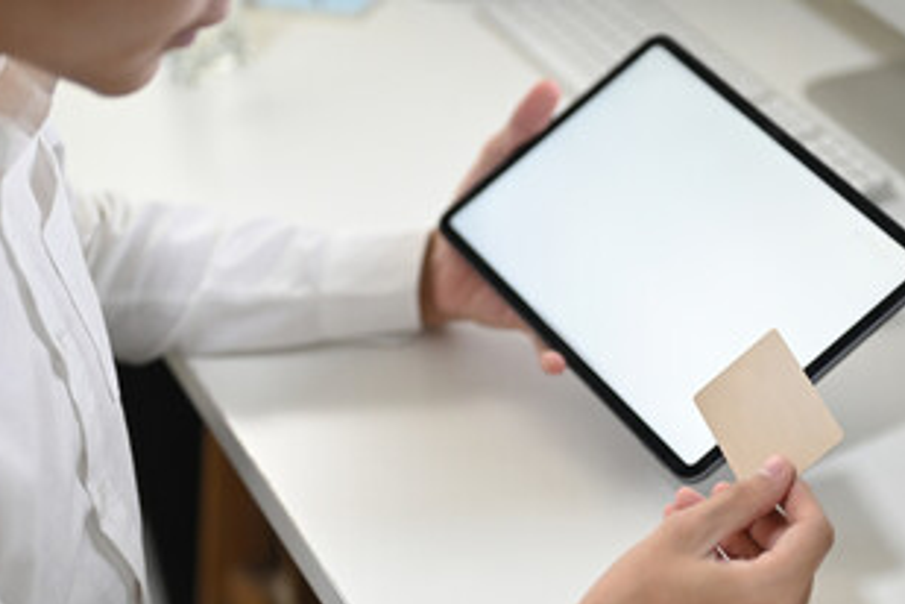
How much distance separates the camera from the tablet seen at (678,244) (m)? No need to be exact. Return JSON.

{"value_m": 1.5}

